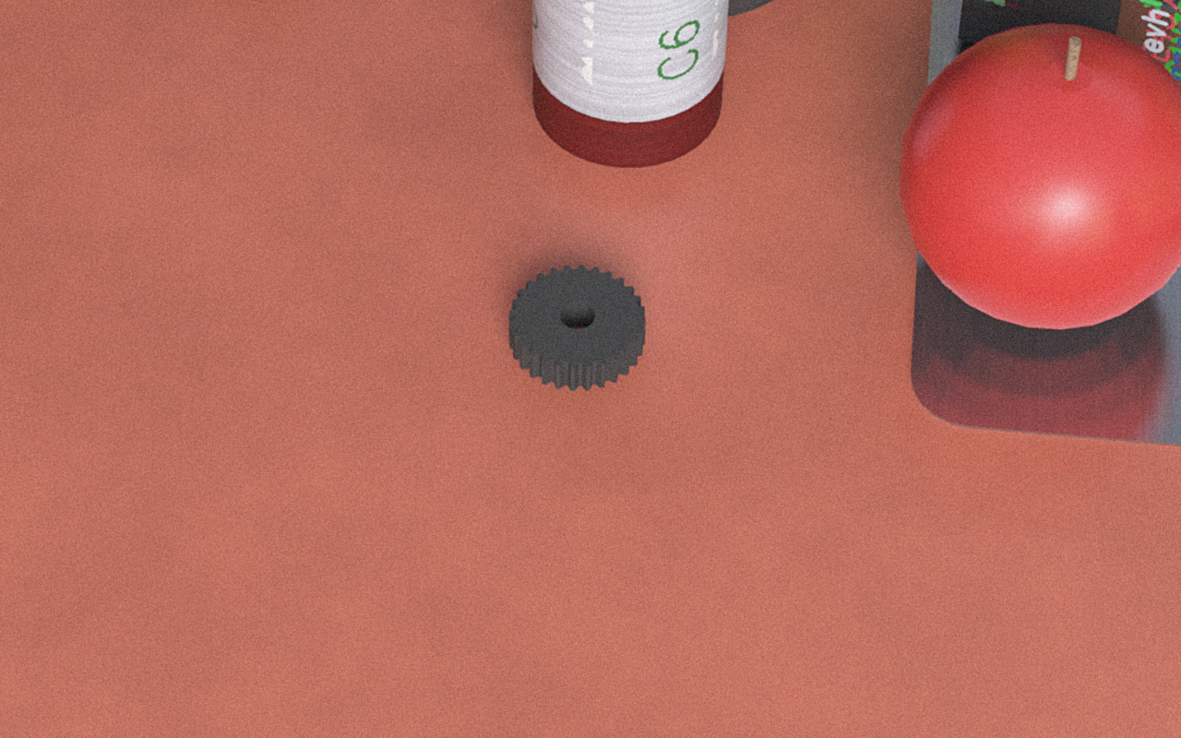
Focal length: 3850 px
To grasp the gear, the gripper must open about 2.9 centimeters.
